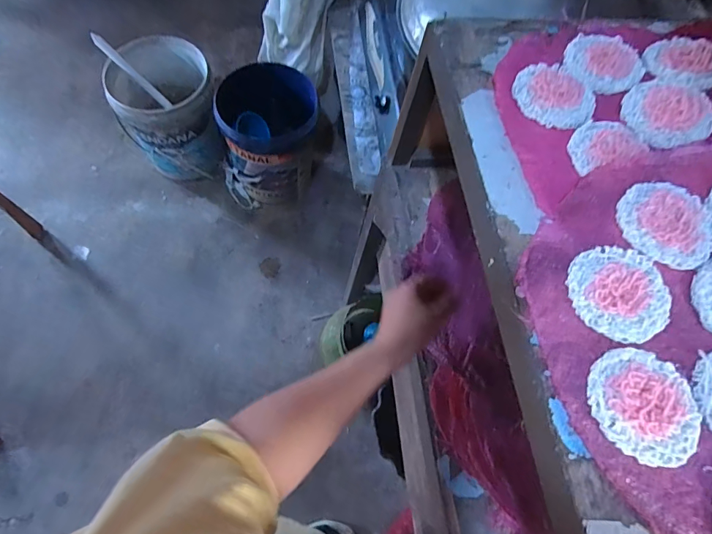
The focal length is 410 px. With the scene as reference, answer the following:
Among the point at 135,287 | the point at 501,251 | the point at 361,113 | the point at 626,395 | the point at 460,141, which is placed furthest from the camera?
the point at 135,287

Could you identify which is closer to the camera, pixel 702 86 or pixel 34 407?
pixel 702 86

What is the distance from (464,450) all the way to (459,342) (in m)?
0.13

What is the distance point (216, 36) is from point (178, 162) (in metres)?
0.70

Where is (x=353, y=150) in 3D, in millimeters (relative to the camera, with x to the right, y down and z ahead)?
(-12, -296, 1042)

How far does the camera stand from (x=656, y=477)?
0.30 m

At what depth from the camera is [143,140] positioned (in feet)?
4.23

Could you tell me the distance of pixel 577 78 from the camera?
1.449ft

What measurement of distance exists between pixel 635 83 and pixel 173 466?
1.778 ft

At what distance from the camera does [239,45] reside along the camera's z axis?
1.68 metres

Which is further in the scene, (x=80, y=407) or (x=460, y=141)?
(x=80, y=407)

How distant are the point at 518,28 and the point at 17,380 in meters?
1.50

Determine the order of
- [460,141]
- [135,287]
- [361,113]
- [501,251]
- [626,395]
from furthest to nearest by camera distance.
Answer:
[135,287] > [361,113] > [460,141] > [501,251] > [626,395]

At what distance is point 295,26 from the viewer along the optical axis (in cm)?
124.2

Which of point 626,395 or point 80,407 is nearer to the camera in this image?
point 626,395

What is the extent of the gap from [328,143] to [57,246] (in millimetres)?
1025

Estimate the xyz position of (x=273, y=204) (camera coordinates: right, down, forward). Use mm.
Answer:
(-295, -219, 1419)

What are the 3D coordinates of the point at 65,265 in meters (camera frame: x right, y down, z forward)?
(-0.957, -0.006, 1.279)

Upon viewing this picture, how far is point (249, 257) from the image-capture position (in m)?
1.40

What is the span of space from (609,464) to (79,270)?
1.48 meters

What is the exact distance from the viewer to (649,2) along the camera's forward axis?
2.753 feet

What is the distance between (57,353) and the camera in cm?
117.6

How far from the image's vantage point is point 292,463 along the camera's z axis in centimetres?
33.3
